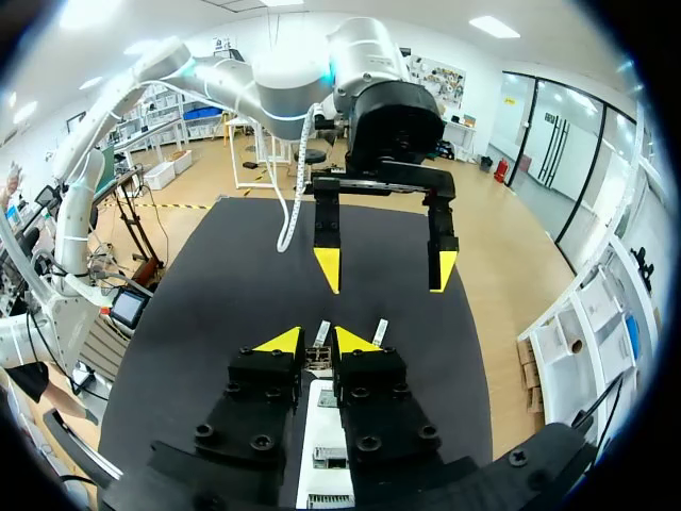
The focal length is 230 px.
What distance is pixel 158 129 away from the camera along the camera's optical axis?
2016 millimetres

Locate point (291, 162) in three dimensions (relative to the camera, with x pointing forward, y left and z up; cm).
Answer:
(265.1, 43.6, 107.2)

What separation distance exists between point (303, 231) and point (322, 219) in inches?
14.78

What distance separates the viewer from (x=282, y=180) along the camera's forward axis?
7.662 feet

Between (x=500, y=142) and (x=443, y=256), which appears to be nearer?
(x=443, y=256)

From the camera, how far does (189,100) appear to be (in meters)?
2.961

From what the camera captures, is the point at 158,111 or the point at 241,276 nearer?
the point at 241,276

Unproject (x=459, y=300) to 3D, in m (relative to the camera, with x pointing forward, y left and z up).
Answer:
(0.416, -0.289, -0.114)

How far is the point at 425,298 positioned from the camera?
1.382ft

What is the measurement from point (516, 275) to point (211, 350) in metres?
2.232

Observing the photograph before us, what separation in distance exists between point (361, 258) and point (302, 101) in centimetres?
34.3

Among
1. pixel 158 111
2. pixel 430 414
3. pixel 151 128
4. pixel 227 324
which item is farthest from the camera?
pixel 158 111

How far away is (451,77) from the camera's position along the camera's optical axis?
2.819m

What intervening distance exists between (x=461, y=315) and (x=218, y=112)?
420.6 centimetres

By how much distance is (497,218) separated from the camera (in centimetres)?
213.9

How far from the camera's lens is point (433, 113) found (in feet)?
0.401

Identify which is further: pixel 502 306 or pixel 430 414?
pixel 502 306

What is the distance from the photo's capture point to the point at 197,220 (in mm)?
1767

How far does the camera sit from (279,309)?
1.279 feet

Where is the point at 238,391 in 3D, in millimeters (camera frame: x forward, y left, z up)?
(70, 34, -56)

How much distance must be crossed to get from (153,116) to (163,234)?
3.758m

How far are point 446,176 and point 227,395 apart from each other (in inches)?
8.94

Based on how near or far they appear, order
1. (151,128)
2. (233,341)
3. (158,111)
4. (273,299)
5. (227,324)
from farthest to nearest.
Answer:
(158,111)
(151,128)
(273,299)
(227,324)
(233,341)
